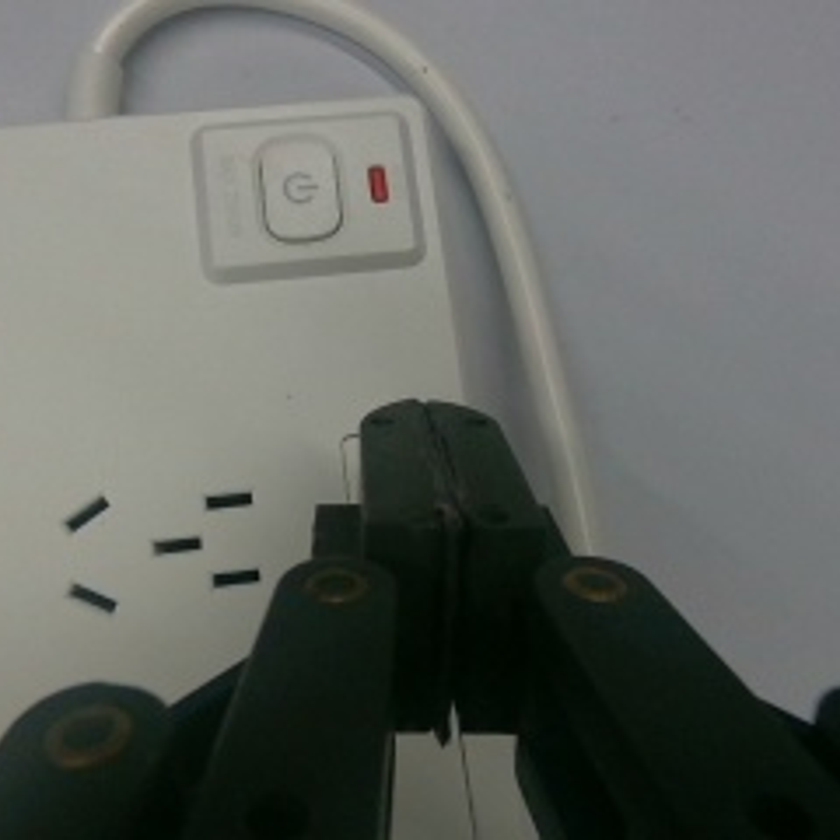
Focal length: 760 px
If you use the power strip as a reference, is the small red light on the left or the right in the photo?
right
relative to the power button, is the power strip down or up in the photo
down
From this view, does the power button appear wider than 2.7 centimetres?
Nope
